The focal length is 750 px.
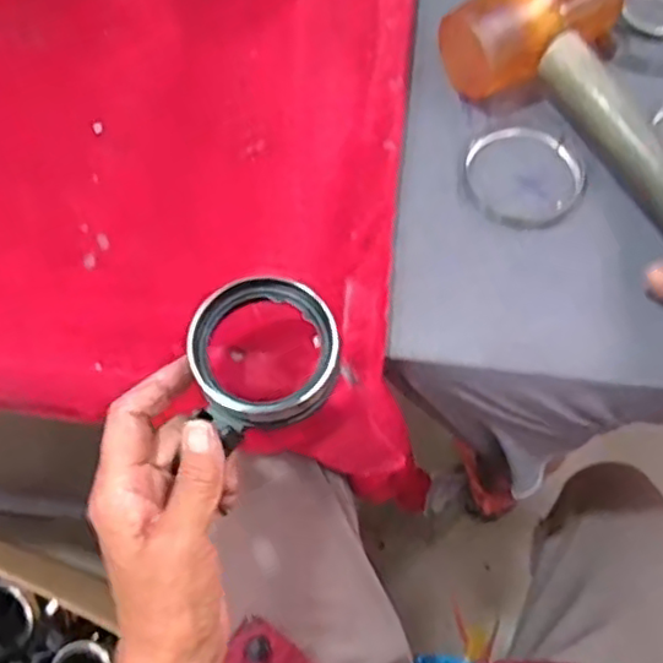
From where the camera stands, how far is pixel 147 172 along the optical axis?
457 mm

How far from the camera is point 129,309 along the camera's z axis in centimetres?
42.2

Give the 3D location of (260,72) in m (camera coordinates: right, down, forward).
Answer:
(-0.043, -0.158, 0.486)

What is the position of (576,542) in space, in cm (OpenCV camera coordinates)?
(21.2, 18.3, 62.5)

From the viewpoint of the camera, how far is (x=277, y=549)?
1.479 ft

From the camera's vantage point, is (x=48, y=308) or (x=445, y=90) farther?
(x=445, y=90)

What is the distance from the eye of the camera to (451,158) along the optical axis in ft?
1.553

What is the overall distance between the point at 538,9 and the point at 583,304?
17.4 cm

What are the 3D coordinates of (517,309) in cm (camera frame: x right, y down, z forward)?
(11.0, -1.2, 44.2)

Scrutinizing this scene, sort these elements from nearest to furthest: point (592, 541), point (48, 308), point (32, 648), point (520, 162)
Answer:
point (48, 308) < point (520, 162) < point (592, 541) < point (32, 648)

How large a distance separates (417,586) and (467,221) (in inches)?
28.17

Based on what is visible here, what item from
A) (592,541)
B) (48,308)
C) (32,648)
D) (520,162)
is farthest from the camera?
(32,648)

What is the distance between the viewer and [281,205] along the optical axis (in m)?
0.446

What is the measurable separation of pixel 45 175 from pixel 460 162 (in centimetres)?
24.8

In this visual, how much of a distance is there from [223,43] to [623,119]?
0.249 metres

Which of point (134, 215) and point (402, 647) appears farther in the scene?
point (402, 647)

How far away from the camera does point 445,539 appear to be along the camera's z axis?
1.037m

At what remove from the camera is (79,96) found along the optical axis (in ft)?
1.575

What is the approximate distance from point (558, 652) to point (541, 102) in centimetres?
41.4

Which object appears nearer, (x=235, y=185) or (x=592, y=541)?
(x=235, y=185)

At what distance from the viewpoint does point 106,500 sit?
33.6 cm

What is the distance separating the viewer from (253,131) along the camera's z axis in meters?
0.468

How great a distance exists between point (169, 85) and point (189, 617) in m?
0.321
